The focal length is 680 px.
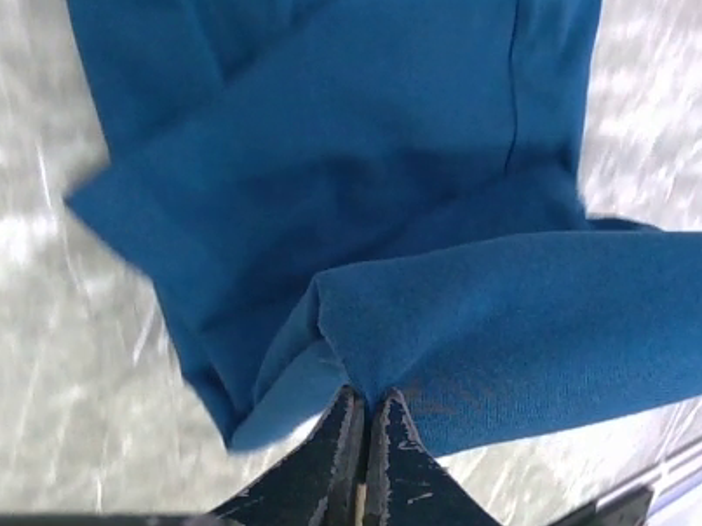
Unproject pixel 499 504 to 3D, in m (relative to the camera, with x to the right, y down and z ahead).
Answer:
(0.108, 0.176, 0.477)

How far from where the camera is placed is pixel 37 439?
0.262 metres

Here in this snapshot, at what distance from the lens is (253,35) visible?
243 millimetres

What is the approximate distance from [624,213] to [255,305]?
0.263 meters

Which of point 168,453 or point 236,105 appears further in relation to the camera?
point 168,453

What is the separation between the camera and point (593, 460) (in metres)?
0.536

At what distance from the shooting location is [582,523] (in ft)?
1.835

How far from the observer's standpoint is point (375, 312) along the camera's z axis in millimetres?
148

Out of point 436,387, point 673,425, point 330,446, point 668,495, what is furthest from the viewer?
point 668,495

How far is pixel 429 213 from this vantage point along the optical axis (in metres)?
0.308

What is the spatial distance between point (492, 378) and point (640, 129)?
0.991ft

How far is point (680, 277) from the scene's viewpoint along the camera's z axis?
0.577ft

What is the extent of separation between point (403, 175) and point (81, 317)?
0.461 feet

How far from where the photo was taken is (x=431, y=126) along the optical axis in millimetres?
298

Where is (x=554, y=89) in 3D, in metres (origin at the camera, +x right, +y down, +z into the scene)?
(0.099, -0.083, 0.330)

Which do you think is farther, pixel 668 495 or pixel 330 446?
pixel 668 495

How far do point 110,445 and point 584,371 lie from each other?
0.201 m

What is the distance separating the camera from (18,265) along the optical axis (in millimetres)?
236

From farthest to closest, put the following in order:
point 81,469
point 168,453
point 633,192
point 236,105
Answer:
point 633,192 > point 168,453 > point 81,469 > point 236,105

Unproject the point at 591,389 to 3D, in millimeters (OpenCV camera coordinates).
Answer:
(60, 31, 164)

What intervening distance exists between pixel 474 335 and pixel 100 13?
0.152m

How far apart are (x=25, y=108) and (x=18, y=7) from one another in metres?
0.029

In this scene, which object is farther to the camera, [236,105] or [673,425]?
[673,425]
